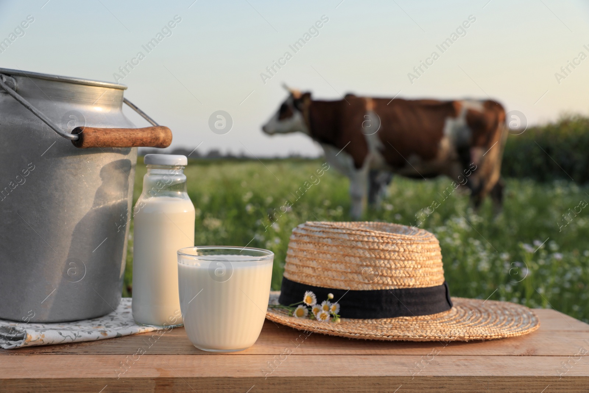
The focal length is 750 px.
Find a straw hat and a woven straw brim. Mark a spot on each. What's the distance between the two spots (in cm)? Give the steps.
Straw hat: at (384, 287), depth: about 84.6 cm
Woven straw brim: at (426, 327), depth: about 84.1 cm
Gap across the image: about 6.3 cm
Depth gap = 84.6 - 84.1 = 0.5 cm
Distance = sqrt(gap across the image^2 + depth gap^2) = sqrt(6.3^2 + 0.5^2) = 6.3 cm
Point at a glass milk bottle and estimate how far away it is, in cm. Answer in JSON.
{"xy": [161, 240], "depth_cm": 82.1}
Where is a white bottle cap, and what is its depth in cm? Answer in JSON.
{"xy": [165, 160], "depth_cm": 81.1}
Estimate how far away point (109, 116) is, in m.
0.848
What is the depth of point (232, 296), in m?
0.759
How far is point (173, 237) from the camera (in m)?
0.823
